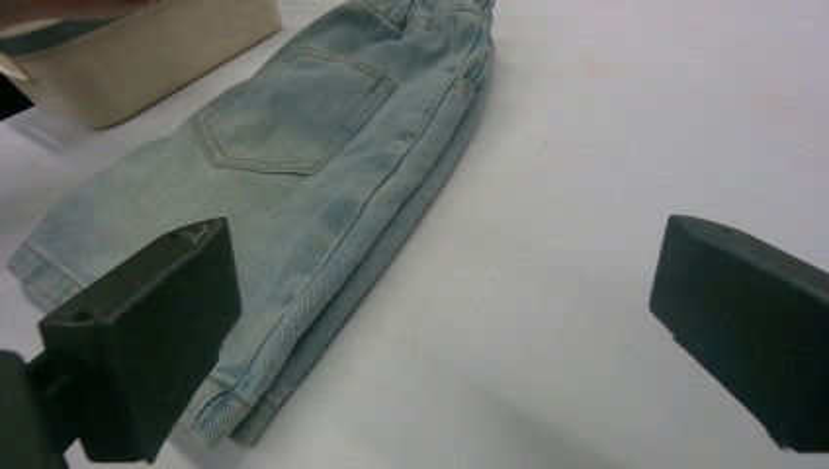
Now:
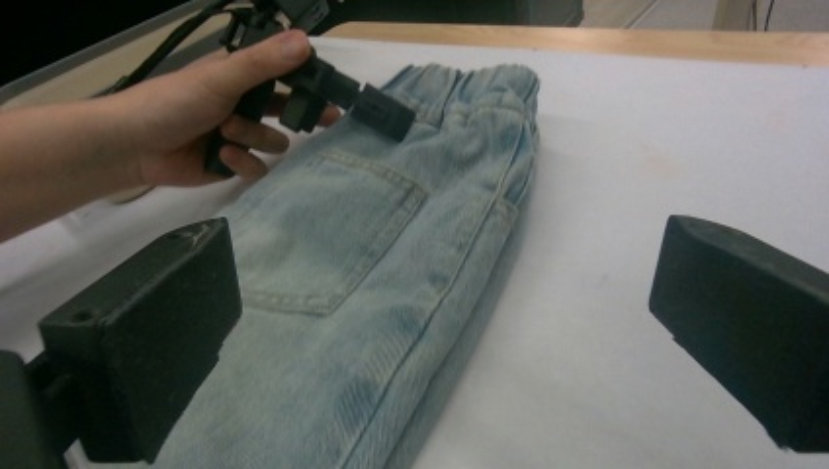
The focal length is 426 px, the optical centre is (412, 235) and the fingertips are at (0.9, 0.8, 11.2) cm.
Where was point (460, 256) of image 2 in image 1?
[425, 119]
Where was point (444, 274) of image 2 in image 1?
[411, 132]
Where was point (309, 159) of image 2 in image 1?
[284, 55]
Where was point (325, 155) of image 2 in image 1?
[299, 51]
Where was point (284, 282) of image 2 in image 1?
[271, 153]
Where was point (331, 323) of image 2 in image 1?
[314, 180]
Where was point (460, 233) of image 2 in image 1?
[425, 102]
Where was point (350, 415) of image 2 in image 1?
[331, 234]
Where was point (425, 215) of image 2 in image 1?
[394, 100]
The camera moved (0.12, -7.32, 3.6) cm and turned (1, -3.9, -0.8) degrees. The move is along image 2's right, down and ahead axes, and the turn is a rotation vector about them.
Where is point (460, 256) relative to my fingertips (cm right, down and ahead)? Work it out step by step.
Same point in image 1: (425, 119)
Lens distortion: small
With the camera's turn undone = (425, 119) rotated by (-1, 3.9, 0.8) degrees = (456, 127)
Parallax in y = 127 - 256 = -129 px
Pixels from centre = 127 - 235 = -108 px
Depth = (focal length * move down - pixels from centre * move ahead) / parallax = (426 * (-7.32) - (-108) * 3.6) / (-129) = (-3118.32 - (-388.8)) / (-129) = -2729.52 / (-129) = 21.2 cm
Right of the camera = (x - centre x) * depth / focal length = (460 - 412) * 21.2 / 426 = 2.4 cm
Down from the camera = (y - centre y) * depth / focal length = (256 - 235) * 21.2 / 426 = 1.0 cm
Offset = (right, down, depth) - fingertips = (2.4, 1.0, 21.2) - (0.9, 0.8, 11.2) = (1.5, 0.2, 10.0) cm
Is that point where the fingertips would close? no
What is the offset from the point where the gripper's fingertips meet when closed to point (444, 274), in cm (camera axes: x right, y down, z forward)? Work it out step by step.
Same point in image 1: (411, 132)
Lens distortion: small
With the camera's turn undone = (411, 132) rotated by (-1, 3.9, 0.8) degrees = (441, 140)
Parallax in y = 140 - 274 = -134 px
Pixels from centre = 140 - 235 = -95 px
Depth = (focal length * move down - pixels from centre * move ahead) / parallax = (426 * (-7.32) - (-95) * 3.6) / (-134) = (-3118.32 - (-342)) / (-134) = -2776.32 / (-134) = 20.7 cm
Right of the camera = (x - centre x) * depth / focal length = (444 - 412) * 20.7 / 426 = 1.6 cm
Down from the camera = (y - centre y) * depth / focal length = (274 - 235) * 20.7 / 426 = 1.9 cm
Offset = (right, down, depth) - fingertips = (1.6, 1.9, 20.7) - (0.9, 0.8, 11.2) = (0.7, 1.1, 9.5) cm
Is that point where the fingertips would close? no
